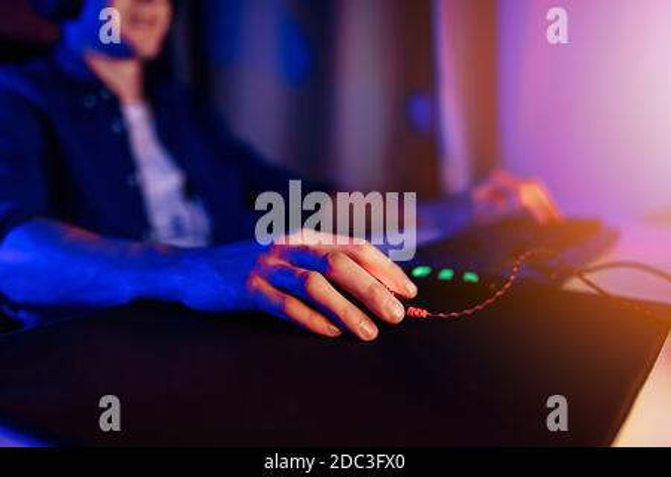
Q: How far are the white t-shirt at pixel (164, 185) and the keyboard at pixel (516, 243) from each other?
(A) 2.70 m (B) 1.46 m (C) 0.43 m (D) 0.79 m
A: (D)
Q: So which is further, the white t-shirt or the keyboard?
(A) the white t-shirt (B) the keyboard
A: (A)
